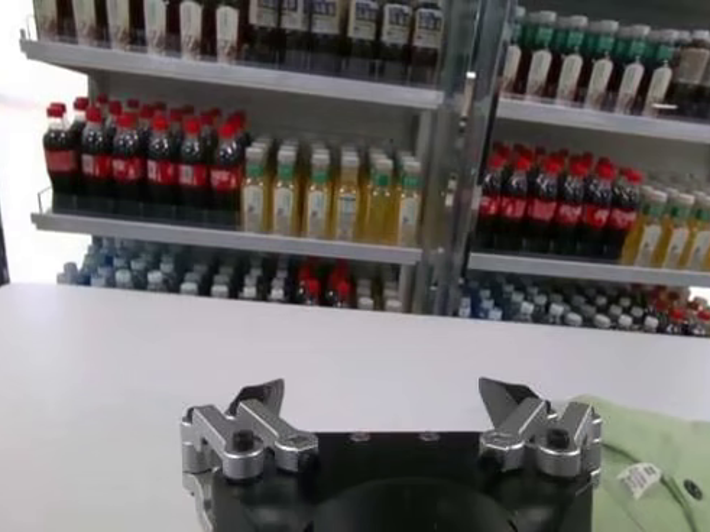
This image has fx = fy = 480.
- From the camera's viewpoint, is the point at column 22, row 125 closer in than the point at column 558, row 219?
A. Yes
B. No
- B
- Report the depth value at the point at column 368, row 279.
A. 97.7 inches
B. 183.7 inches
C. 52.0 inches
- C
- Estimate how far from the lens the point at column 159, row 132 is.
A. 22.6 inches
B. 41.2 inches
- B
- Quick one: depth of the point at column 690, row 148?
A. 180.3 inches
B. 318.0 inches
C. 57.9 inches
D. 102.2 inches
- C
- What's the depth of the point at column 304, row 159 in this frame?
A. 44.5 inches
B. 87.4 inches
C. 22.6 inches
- A
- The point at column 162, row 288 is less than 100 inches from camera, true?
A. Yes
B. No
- A
